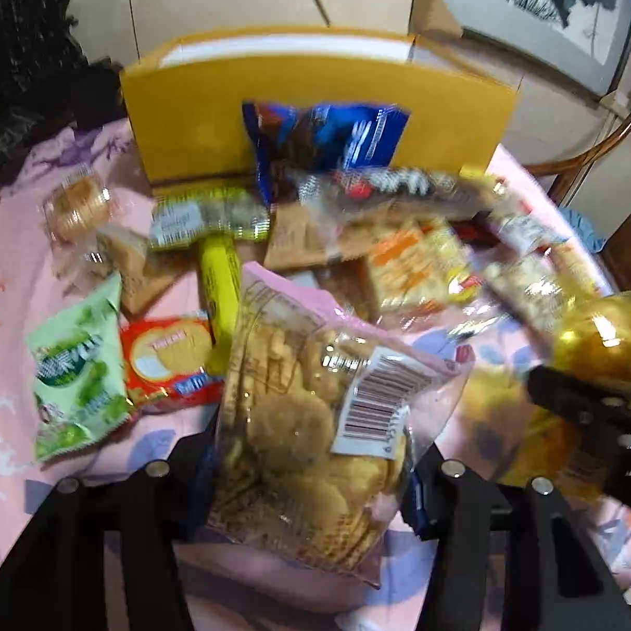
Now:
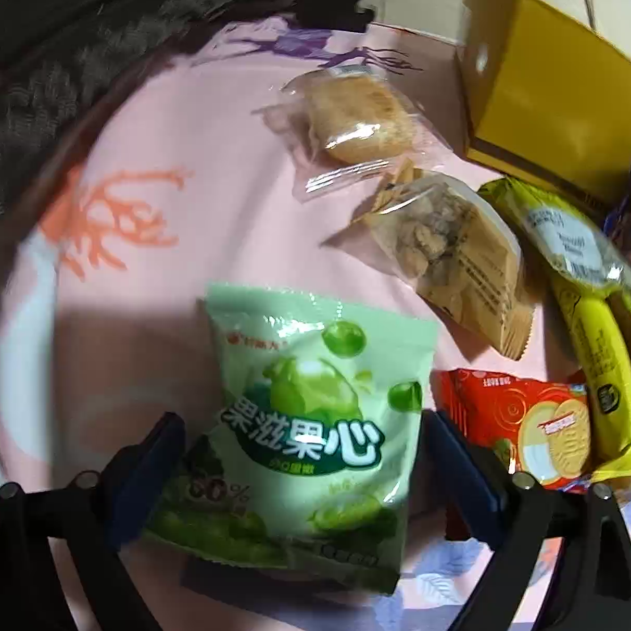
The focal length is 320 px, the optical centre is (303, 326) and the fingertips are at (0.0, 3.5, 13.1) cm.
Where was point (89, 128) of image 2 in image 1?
out of view
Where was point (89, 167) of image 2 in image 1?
out of view
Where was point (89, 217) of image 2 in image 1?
out of view
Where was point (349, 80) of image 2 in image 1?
[68, 188]
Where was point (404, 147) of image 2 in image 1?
[99, 216]
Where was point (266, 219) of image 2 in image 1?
[38, 292]
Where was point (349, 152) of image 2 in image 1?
[70, 236]
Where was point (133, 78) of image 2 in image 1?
out of view
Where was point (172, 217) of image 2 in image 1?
[0, 309]
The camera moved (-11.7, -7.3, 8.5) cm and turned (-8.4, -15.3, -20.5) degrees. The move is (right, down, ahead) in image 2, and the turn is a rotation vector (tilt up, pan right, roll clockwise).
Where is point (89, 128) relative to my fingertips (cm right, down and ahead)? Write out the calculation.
Same point in image 1: out of view, so can't triangulate
Depth ≈ 16.1 cm
Right of the camera ≈ -15.7 cm
Down from the camera ≈ -14.5 cm
From the fingertips = (right, down, depth) - fingertips = (-15.7, -14.5, 16.1) - (0.0, 3.5, 13.1) = (-15.7, -18.0, 3.0) cm
If I closed now, would that point be between the fingertips? no
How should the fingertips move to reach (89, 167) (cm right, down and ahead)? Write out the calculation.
Same point in image 1: out of view, so can't triangulate
Depth ≈ 15.5 cm
Right of the camera ≈ -13.9 cm
Down from the camera ≈ -10.3 cm
From the fingertips = (right, down, depth) - fingertips = (-13.9, -10.3, 15.5) - (0.0, 3.5, 13.1) = (-13.9, -13.8, 2.4) cm
If I closed now, would that point be between the fingertips? no
